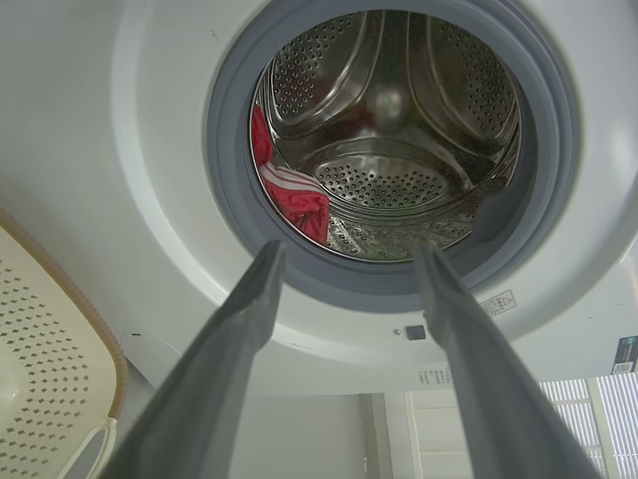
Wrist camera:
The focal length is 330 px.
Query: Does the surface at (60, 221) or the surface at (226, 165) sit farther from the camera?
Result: the surface at (60, 221)
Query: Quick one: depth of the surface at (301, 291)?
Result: 0.408 meters
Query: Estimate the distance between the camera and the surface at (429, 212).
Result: 0.736 meters
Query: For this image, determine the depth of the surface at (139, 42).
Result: 0.290 meters
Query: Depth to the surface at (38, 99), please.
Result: 0.324 meters
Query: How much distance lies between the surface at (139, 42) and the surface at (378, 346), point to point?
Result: 0.411 meters
